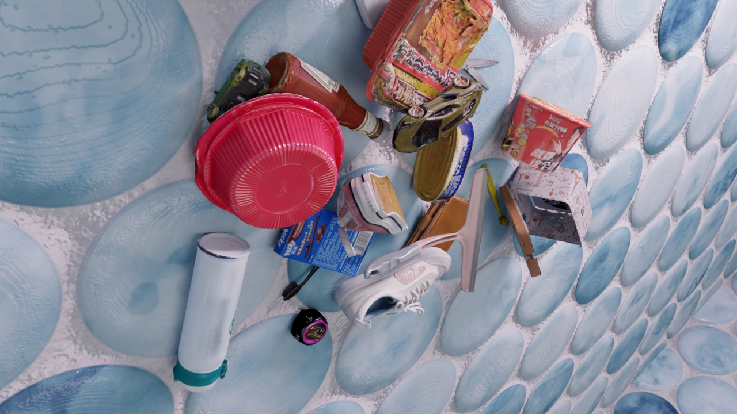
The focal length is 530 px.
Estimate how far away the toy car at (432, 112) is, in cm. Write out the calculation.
Edges: (392, 146), (481, 85)
True span across the view ≈ 15.2 cm
Span in the image = sqrt((481 - 392)^2 + (146 - 85)^2) = 108 px
Distance = focal length * true span / span in the image = 530 * 15.2 / 108 = 74.6 cm
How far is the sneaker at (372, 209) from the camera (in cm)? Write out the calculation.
Edges: (369, 171), (392, 234)
True span across the view ≈ 9.7 cm
Span in the image = sqrt((392 - 369)^2 + (234 - 171)^2) = 67 px
Distance = focal length * true span / span in the image = 530 * 9.7 / 67 = 76.7 cm
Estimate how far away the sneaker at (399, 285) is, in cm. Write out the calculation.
Edges: (336, 304), (451, 261)
True span across the view ≈ 21.3 cm
Span in the image = sqrt((451 - 336)^2 + (304 - 261)^2) = 123 px
Distance = focal length * true span / span in the image = 530 * 21.3 / 123 = 91.8 cm
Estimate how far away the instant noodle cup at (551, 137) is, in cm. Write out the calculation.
Edges: (518, 95), (590, 126)
True span across the view ≈ 14.3 cm
Span in the image = sqrt((590 - 518)^2 + (126 - 95)^2) = 78 px
Distance = focal length * true span / span in the image = 530 * 14.3 / 78 = 97.2 cm
